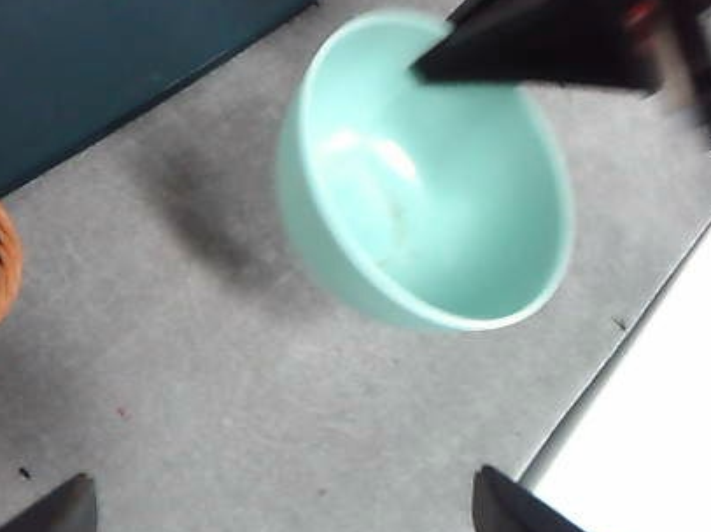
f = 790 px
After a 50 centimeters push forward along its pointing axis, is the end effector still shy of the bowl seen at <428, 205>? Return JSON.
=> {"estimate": false}
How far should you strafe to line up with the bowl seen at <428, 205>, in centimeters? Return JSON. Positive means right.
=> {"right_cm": 6.2}
